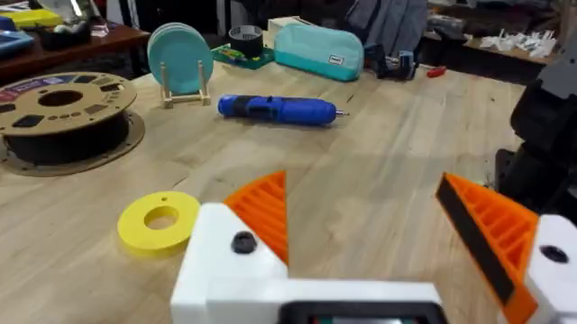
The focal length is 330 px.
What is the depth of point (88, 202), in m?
0.39
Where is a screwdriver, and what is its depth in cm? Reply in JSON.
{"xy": [278, 109], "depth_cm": 55.6}
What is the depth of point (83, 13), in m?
1.31
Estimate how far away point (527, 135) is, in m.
0.36
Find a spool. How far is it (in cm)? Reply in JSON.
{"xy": [61, 113], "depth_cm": 43.0}
